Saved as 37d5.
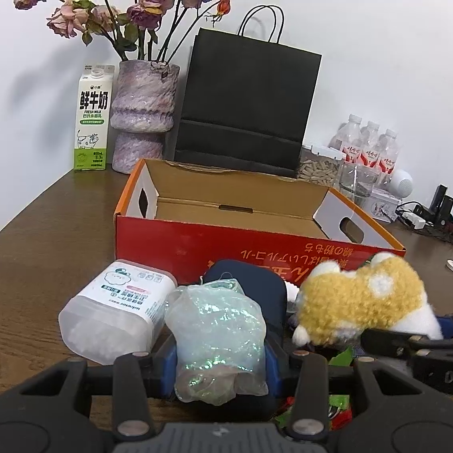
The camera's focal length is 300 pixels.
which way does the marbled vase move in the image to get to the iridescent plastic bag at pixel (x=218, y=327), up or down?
down
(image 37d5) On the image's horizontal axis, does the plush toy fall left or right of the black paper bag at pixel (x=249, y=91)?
right
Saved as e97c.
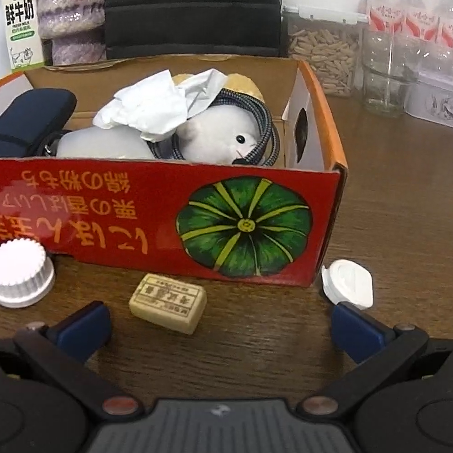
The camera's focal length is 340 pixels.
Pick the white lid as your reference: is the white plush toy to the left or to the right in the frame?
left
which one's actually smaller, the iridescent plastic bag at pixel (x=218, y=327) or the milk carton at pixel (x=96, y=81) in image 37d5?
the iridescent plastic bag
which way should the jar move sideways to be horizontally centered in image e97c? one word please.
left
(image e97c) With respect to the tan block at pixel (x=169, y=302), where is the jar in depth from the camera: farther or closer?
farther
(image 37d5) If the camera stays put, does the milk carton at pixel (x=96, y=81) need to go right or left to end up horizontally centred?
right
